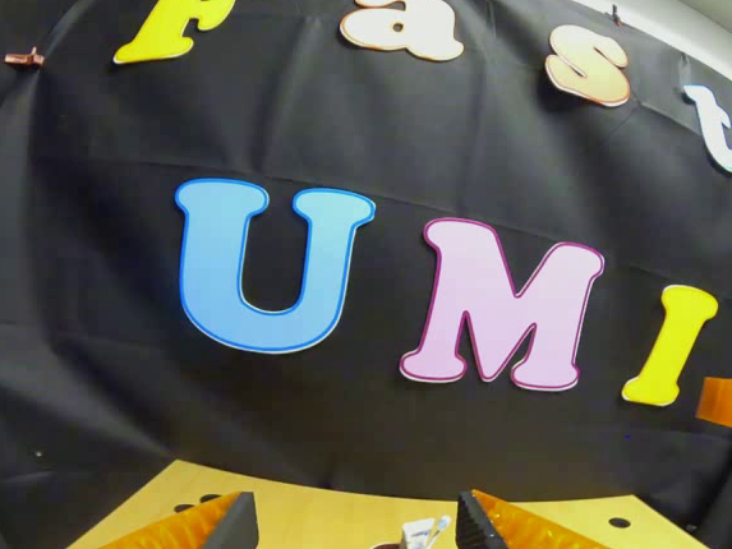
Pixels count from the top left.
> Give an estimate of the distance between the surface at x=298, y=518 and the surface at x=73, y=465.
Close to 49.3 cm.
> What's the spatial distance between the surface at x=187, y=383 and the surface at x=544, y=512?
83.1 cm or so.
> Estimate the camera's range to the surface at x=298, y=518.
Its depth is about 61.4 cm.
> how much further back is the surface at x=544, y=512 compared to the surface at x=73, y=465
Approximately 10.2 cm.
> Give me the depth of the surface at x=187, y=383.
About 70.7 cm.
